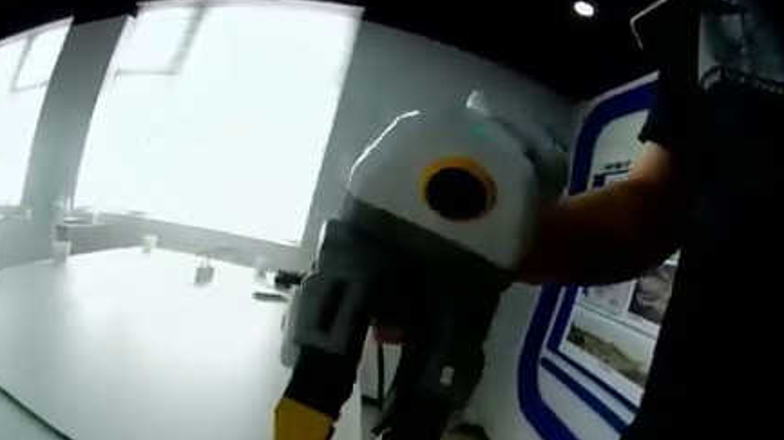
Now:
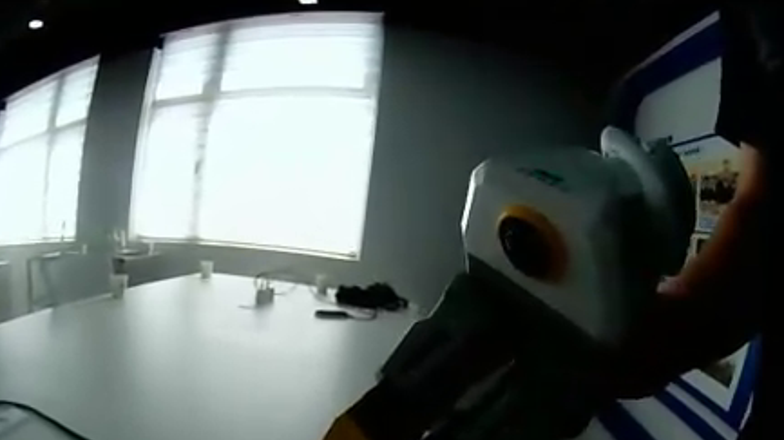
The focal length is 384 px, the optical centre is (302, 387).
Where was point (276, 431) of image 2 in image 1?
[212, 406]
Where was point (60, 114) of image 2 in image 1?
[23, 74]
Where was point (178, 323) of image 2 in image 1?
[117, 294]
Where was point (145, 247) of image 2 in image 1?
[89, 216]
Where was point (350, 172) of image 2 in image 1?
[302, 160]
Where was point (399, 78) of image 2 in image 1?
[367, 73]
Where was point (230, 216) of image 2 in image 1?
[177, 192]
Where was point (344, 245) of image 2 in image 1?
[290, 233]
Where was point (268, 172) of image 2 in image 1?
[221, 152]
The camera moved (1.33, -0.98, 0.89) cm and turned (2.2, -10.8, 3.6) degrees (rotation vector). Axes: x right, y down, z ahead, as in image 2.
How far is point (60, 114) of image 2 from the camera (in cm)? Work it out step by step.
Match in image 1: (23, 74)
Lens distortion: too large to triangulate
Estimated depth ≈ 266.2 cm
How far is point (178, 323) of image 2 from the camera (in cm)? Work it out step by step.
Match in image 1: (117, 294)
Lens distortion: too large to triangulate
Estimated depth ≈ 101.6 cm
